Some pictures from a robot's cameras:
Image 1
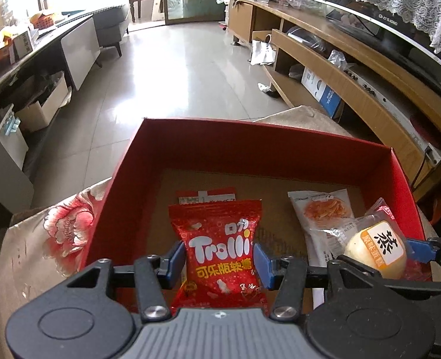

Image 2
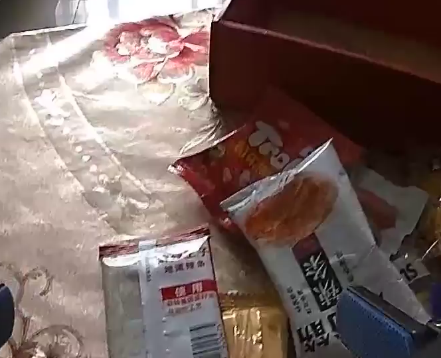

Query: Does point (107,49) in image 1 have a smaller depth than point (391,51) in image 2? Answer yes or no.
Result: No.
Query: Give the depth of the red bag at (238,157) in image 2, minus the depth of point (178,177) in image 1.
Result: 2.0 inches.
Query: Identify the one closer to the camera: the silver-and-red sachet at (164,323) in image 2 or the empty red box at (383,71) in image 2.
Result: The silver-and-red sachet.
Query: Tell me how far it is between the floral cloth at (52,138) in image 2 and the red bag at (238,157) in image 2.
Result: 5.1 inches.
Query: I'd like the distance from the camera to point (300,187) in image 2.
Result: 10.1 inches.
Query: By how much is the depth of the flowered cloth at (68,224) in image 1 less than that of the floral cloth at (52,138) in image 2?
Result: 4.7 inches.
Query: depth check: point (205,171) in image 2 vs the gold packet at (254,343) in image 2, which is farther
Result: Point (205,171) in image 2.
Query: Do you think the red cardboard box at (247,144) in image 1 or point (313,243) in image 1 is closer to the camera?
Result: Point (313,243) in image 1.
